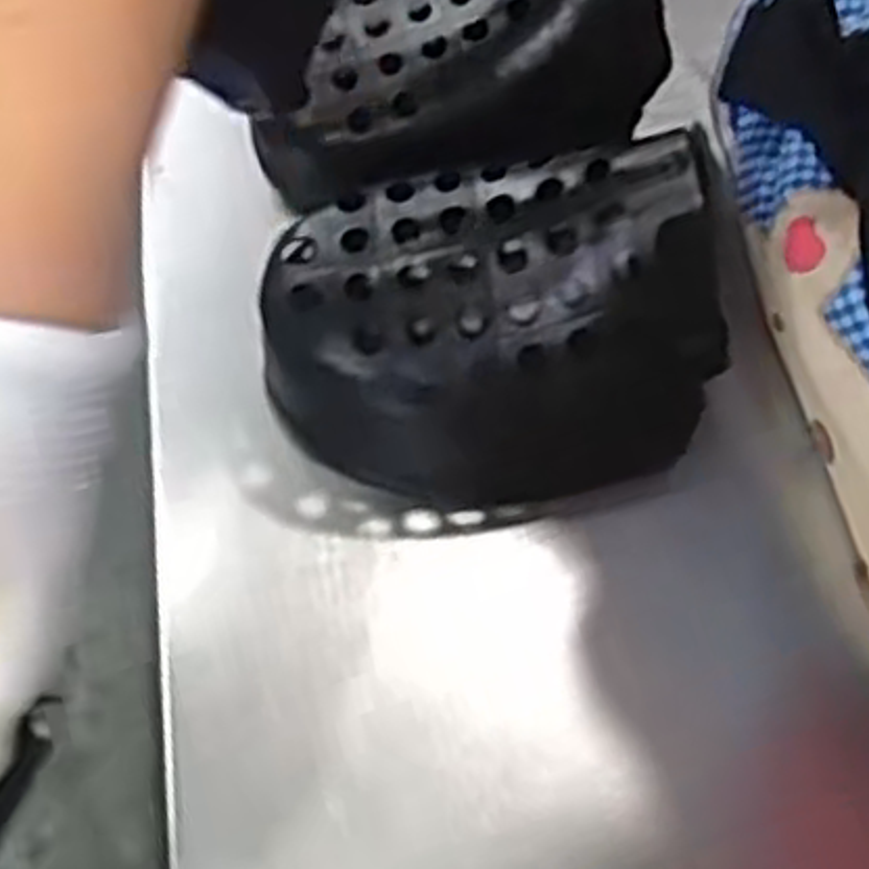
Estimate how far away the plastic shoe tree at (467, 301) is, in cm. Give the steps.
Edge pixels: (260, 322), (727, 322)
True span ≈ 14.0 cm
Span in pixels = 727 - 260 = 467 px
Focal length ≈ 1360 px
Depth = focal length · true span / span in pixels = 1360 · 14.0 / 467 = 40.8 cm
